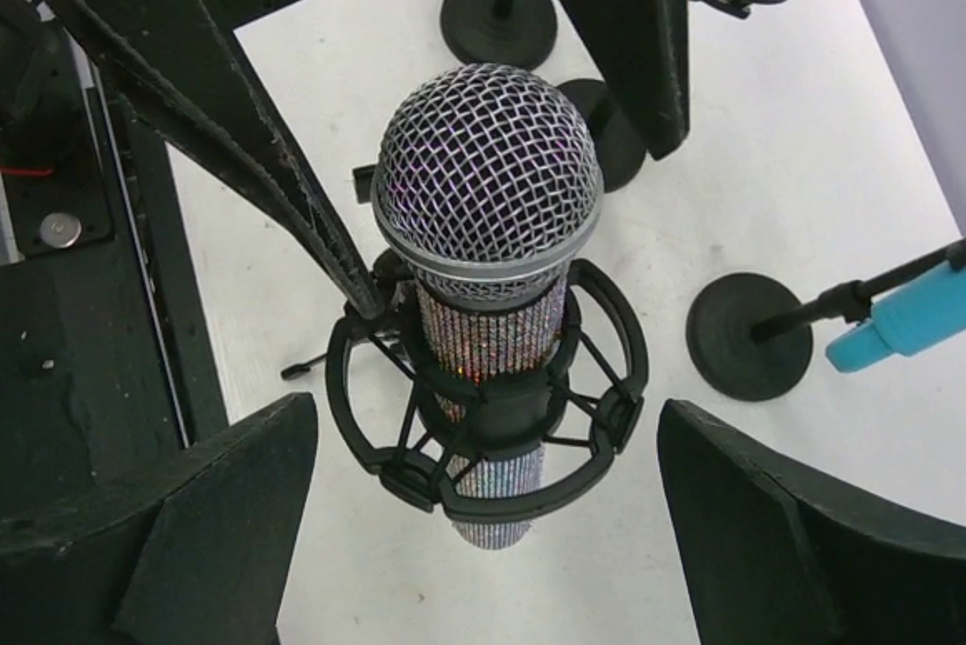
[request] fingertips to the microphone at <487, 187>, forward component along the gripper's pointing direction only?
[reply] 1.0 inches or so.
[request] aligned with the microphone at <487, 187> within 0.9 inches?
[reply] No.
